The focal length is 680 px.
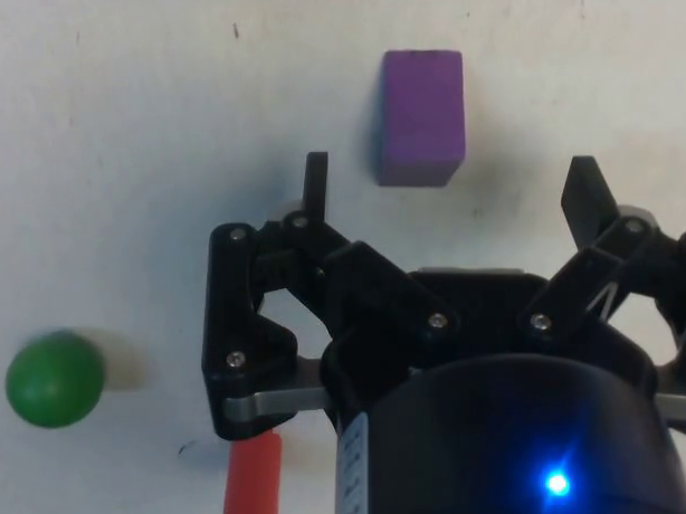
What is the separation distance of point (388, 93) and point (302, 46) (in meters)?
0.04

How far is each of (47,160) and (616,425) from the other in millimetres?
245

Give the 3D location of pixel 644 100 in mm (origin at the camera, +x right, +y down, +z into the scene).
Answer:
(118, -61, 268)

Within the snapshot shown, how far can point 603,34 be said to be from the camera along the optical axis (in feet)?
0.83

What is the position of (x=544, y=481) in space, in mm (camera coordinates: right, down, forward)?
(30, 33, 101)

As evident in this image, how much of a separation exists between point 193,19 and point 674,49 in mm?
178

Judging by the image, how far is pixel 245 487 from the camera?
355 mm

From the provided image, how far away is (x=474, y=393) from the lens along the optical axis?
115 millimetres

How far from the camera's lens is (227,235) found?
0.581 feet

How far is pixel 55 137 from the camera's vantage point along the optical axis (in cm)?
27.3

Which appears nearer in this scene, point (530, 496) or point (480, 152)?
point (530, 496)

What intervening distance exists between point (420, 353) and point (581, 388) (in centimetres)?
3.2

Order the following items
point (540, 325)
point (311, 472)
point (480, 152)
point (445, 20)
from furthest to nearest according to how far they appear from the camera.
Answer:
point (311, 472)
point (480, 152)
point (445, 20)
point (540, 325)

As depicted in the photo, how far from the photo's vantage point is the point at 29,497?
0.42 meters

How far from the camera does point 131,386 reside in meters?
0.36

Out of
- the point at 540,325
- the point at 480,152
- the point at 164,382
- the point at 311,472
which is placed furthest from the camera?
the point at 311,472

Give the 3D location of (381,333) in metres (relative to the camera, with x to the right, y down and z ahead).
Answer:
(0.008, 0.016, 0.145)

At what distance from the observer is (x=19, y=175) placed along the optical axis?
0.930 ft

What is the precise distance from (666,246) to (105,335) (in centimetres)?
26.3

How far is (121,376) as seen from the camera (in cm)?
35.6

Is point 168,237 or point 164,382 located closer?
point 168,237

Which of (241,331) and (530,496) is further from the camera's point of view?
(241,331)

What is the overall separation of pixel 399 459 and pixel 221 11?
187mm
